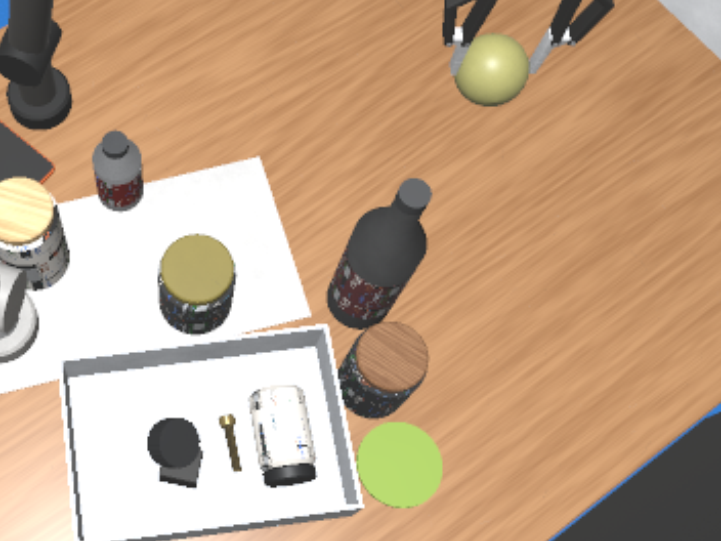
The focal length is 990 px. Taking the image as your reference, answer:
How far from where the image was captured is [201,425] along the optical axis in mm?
1120

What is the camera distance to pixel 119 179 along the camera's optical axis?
1114 mm

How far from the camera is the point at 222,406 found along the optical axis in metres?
1.132

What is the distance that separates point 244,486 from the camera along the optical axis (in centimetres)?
110.5

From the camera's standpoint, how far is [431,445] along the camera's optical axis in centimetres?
116.0

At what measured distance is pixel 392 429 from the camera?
3.800ft

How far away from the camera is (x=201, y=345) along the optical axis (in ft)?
3.560

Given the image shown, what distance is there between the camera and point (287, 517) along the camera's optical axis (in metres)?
1.032

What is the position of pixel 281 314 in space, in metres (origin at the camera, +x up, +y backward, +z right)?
(-0.053, -1.186, -0.094)

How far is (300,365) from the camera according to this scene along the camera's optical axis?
116.5 centimetres
